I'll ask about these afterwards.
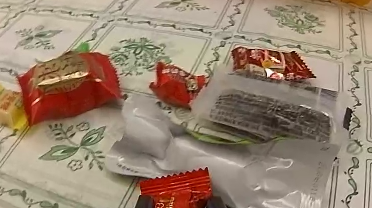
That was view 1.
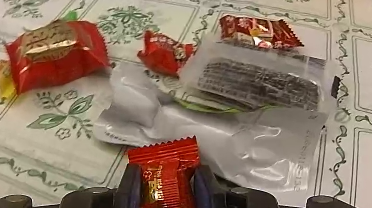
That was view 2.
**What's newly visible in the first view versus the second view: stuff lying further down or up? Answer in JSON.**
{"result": "up"}

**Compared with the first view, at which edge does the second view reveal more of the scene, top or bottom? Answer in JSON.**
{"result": "bottom"}

